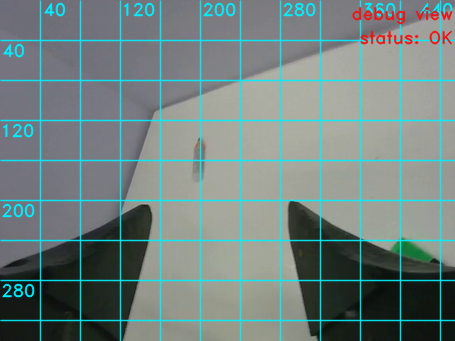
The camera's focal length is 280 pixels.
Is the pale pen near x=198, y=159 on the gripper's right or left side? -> left
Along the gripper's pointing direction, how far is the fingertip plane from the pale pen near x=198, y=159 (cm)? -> 32.0 cm
